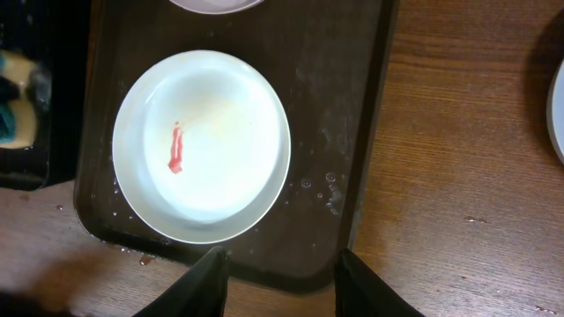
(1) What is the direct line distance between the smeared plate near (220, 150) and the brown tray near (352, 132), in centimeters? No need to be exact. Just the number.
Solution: 13
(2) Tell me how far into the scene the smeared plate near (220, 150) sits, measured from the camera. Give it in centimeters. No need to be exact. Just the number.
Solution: 30
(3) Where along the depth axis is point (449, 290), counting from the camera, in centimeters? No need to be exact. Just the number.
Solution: 25
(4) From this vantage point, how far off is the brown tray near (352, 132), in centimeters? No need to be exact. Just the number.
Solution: 27
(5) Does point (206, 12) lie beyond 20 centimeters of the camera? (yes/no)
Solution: Yes
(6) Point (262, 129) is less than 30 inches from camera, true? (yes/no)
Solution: Yes
